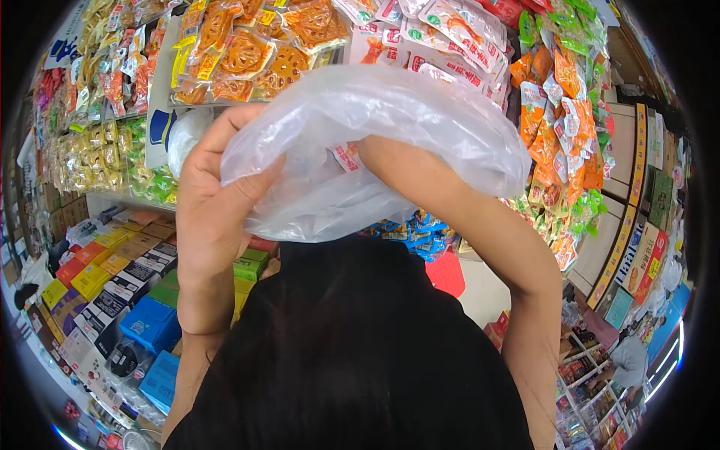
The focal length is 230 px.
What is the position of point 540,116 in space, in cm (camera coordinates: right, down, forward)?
(30.5, -18.3, 24.0)

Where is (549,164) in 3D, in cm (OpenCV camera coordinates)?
(34.7, -11.5, 27.6)

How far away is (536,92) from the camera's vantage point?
0.741 feet

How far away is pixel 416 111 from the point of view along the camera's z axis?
76 mm

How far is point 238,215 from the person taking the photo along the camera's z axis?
0.368ft

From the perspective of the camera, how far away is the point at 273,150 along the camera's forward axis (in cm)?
9.6

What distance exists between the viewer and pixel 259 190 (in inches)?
4.40

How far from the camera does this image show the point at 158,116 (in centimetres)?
27.0

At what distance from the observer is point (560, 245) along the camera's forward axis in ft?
1.573

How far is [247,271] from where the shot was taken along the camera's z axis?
985 millimetres

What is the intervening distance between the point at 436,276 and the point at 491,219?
0.788 m

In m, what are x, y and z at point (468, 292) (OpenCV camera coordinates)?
(0.535, 0.282, 0.925)

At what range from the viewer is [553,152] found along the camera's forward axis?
263 mm
